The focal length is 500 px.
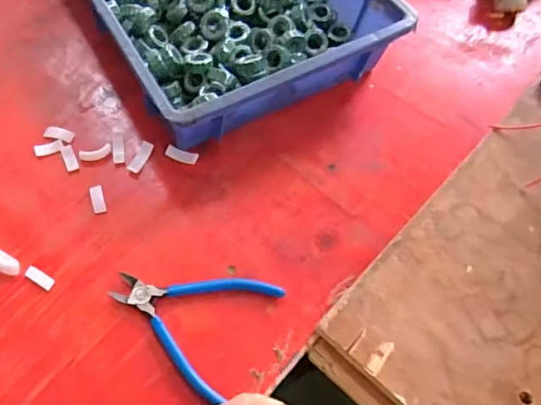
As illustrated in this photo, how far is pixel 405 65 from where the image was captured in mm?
623

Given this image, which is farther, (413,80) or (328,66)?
(413,80)

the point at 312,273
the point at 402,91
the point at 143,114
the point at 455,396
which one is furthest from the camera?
the point at 402,91

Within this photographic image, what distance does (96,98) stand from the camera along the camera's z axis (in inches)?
21.37

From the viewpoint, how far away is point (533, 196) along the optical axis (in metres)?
0.543

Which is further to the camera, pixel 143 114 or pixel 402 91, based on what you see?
pixel 402 91

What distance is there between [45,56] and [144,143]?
0.184 meters

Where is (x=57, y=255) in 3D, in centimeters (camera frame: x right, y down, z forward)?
(-20.5, 5.1, 45.4)

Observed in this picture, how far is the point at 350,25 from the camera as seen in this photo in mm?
618

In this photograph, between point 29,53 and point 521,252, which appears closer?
point 521,252

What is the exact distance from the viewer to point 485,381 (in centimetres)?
45.1

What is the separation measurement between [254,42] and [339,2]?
12.5 centimetres

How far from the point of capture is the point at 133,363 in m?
0.420

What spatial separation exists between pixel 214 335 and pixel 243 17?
363mm

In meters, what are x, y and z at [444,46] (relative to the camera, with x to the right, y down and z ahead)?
(0.202, -0.189, 0.648)

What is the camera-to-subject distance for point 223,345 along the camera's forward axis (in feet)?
1.445

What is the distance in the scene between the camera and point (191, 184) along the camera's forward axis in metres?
0.513

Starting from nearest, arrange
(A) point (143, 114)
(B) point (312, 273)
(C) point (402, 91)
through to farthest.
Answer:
(B) point (312, 273), (A) point (143, 114), (C) point (402, 91)

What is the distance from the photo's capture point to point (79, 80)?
1.801 feet

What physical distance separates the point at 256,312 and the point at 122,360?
0.126m

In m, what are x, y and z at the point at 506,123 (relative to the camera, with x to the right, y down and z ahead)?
(0.238, -0.084, 0.580)

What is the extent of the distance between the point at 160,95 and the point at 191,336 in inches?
8.74

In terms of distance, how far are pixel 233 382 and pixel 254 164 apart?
0.218 meters
